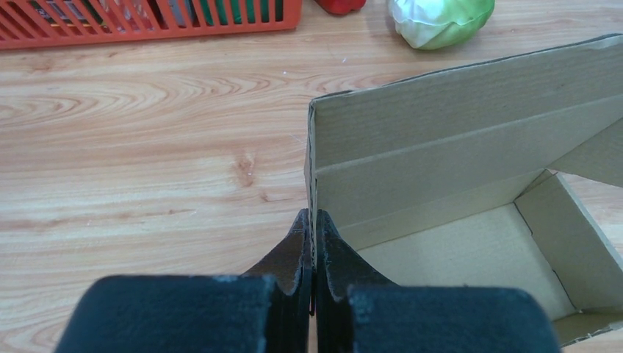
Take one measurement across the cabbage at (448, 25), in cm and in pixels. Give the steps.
True span ≈ 8.3 cm
Opposite edges: (395, 25), (483, 25)
Apparent span = 483 − 395 = 88 px
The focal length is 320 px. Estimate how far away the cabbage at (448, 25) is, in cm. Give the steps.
Distance from the camera = focal length × true span / apparent span = 320 × 8.3 / 88 = 30.2 cm
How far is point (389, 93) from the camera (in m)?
0.10
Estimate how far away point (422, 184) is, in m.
0.17
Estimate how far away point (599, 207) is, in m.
0.26
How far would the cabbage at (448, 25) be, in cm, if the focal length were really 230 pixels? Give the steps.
Distance from the camera = focal length × true span / apparent span = 230 × 8.3 / 88 = 21.7 cm
